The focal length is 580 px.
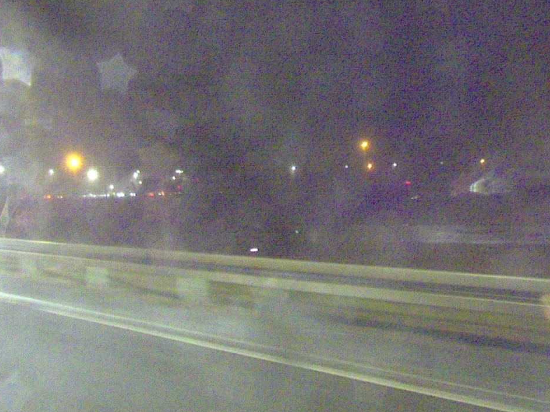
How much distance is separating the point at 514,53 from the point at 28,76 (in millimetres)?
9829

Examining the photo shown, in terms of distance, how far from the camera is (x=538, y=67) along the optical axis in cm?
1258

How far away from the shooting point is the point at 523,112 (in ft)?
39.2

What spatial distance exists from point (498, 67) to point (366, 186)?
3.89 meters

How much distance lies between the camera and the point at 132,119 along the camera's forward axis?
21.4 metres

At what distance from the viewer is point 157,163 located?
22170 millimetres

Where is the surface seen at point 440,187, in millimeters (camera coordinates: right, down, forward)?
(3215, -359, 12161)

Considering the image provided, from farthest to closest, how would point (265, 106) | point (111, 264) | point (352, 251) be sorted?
point (265, 106) → point (352, 251) → point (111, 264)

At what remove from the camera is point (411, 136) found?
47.8 feet

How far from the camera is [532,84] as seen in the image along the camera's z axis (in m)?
12.5

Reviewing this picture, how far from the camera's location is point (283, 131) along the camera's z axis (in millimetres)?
14240

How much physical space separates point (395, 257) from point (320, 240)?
1.57 m

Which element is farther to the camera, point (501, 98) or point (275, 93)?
point (275, 93)

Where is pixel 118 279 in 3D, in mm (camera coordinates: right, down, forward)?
(-2581, 1185, 9418)

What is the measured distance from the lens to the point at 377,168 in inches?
459

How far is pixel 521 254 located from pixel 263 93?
6.90 m

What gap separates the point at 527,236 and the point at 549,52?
3429mm

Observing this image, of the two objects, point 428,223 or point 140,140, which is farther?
point 140,140

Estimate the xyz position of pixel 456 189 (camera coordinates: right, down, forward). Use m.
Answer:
(3.99, -0.37, 13.82)

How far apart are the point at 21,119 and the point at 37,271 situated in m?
2.76

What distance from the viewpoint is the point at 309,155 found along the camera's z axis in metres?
12.2

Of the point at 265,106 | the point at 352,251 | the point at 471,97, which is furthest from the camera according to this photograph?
the point at 265,106

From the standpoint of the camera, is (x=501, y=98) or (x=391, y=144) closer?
(x=501, y=98)
